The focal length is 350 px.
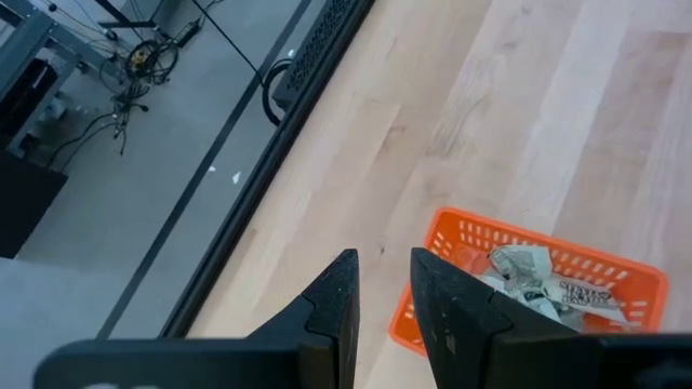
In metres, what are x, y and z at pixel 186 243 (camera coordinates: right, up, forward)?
(-0.738, -0.207, 1.587)

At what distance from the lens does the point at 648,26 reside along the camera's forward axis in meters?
0.337

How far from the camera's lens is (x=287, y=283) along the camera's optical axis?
1.221ft

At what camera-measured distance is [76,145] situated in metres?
2.257

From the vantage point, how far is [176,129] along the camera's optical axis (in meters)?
1.939

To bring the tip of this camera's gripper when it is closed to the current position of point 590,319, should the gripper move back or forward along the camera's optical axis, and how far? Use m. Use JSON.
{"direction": "forward", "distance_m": 0.146}

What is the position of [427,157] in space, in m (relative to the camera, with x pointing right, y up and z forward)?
(0.083, 0.043, 0.369)

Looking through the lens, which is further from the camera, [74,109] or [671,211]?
[74,109]

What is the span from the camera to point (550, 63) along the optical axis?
35.9cm

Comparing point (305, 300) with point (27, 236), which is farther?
point (27, 236)

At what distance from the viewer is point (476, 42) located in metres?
0.401

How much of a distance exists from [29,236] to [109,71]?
1130mm

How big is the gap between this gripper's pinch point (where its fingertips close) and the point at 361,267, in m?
0.244

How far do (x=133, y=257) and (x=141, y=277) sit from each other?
0.130 m

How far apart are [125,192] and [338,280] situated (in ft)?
7.146

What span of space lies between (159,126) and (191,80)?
1.098ft

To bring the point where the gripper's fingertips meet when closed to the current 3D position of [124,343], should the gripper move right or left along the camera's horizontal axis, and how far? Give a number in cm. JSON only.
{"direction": "left", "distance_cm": 3.3}

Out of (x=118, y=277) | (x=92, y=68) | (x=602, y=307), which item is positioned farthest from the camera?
(x=92, y=68)

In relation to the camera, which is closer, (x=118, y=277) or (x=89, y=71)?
(x=118, y=277)

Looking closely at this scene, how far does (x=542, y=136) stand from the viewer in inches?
13.12

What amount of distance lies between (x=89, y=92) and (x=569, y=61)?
2996mm

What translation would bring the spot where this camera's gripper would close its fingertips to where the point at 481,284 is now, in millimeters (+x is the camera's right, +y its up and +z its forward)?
(20, 0, -32)

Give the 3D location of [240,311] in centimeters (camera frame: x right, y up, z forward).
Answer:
(-11.8, -12.4, 38.0)

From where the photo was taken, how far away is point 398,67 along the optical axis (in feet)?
1.407

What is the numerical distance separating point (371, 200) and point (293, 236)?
9.6cm

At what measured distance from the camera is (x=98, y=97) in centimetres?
237.4

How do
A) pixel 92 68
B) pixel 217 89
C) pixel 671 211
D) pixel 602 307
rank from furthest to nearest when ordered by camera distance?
pixel 92 68
pixel 217 89
pixel 671 211
pixel 602 307
